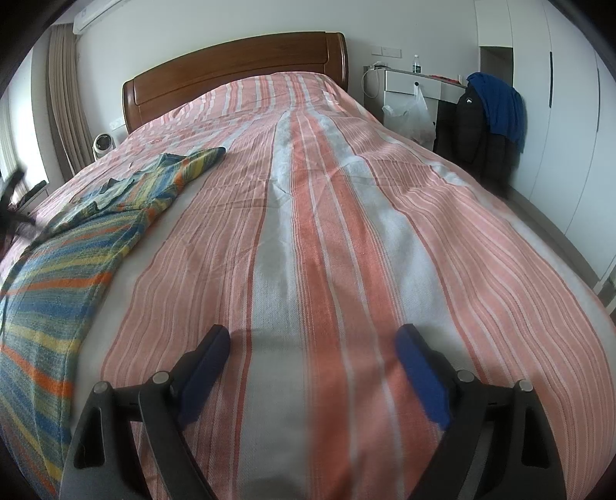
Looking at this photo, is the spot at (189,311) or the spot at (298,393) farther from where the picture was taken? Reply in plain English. Between the spot at (189,311) and the spot at (298,393), the object deeper in the scene is the spot at (189,311).
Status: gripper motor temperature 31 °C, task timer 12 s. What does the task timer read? 12 seconds
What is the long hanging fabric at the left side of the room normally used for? Covering a window
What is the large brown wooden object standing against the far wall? It is the headboard of a bed.
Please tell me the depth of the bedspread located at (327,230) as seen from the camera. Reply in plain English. The distance between the lens and the bedspread located at (327,230) is 15.1cm.
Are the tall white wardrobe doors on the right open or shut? Shut
